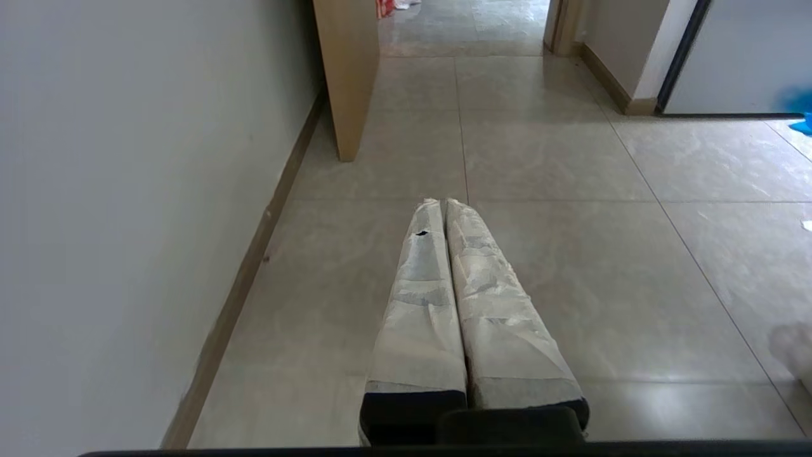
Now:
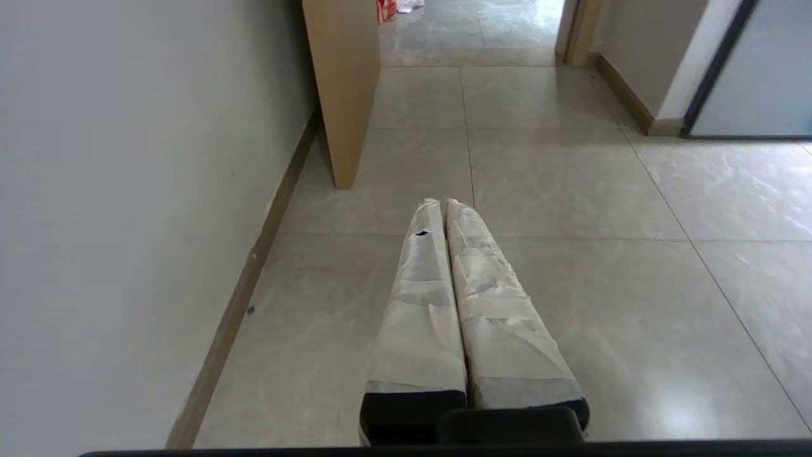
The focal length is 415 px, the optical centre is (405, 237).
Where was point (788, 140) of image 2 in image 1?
[753, 118]
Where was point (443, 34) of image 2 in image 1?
[439, 28]
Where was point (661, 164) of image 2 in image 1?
[636, 138]
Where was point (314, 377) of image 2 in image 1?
[323, 311]
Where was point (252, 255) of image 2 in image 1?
[267, 213]
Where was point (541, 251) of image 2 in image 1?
[524, 211]
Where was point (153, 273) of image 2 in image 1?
[190, 207]
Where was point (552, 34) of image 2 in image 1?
[540, 27]
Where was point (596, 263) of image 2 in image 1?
[573, 219]
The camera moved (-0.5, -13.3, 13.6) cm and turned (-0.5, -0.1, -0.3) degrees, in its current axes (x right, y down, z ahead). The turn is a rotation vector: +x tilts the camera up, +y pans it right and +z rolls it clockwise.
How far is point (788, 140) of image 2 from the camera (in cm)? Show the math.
Same point in image 1: (753, 118)
Lens distortion: small
With the camera's turn undone = (753, 118) rotated by (0.5, 0.1, 0.3) degrees = (756, 116)
Parallax in x = 756 − 788 = -32 px
Pixels from centre = 756 − 405 = 351 px
Depth = (focal length × move right − pixels from centre × move ahead) ÷ parallax = (415 × (-0.5) − 351 × 13.6) ÷ (-32) = (-207.5 − 4773.6) ÷ (-32) = -4981.1 ÷ (-32) = 155.7 cm
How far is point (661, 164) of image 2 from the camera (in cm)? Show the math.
Same point in image 1: (636, 138)
Lens distortion: small
With the camera's turn undone = (636, 138) rotated by (0.5, 0.1, 0.3) degrees = (638, 135)
Parallax in y = 135 − 164 = -29 px
Pixels from centre = 135 − 237 = -102 px
Depth = (focal length × move down − pixels from centre × move ahead) ÷ parallax = (415 × (-13.3) − (-102) × 13.6) ÷ (-29) = (-5519.5 − (-1387.2)) ÷ (-29) = -4132.3 ÷ (-29) = 142.5 cm
